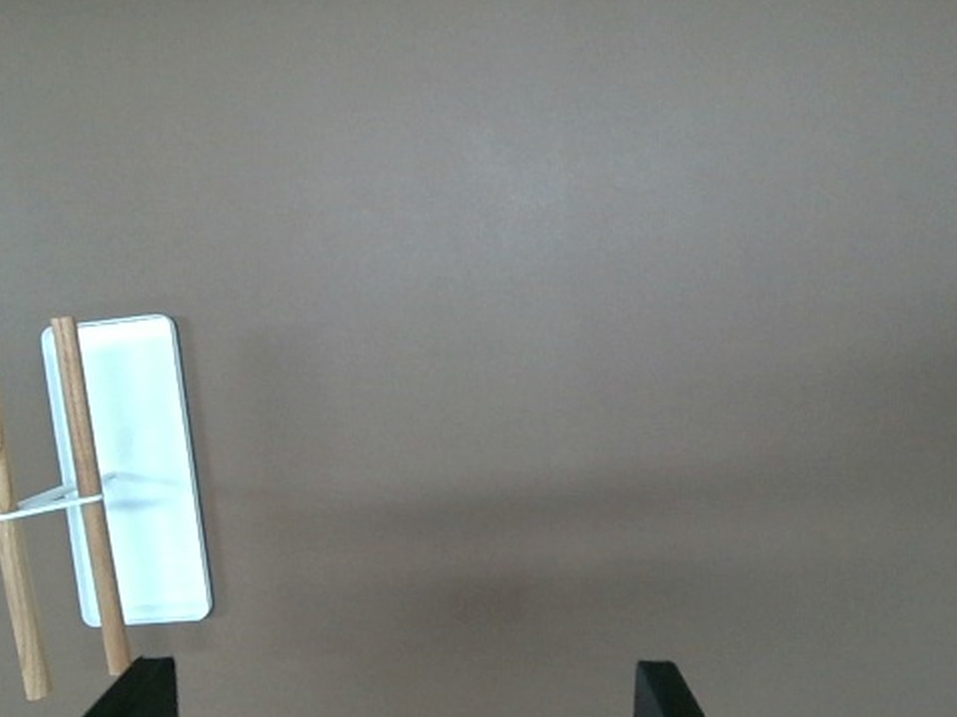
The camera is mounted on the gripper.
Input: How far is the rack located at x=83, y=487 displaced sideways from the gripper fingers?
Output: For the rack located at x=83, y=487: 23 centimeters left.
Input: Please report the distance between the lens and the rack located at x=83, y=487.
Output: About 49 centimeters from the camera.
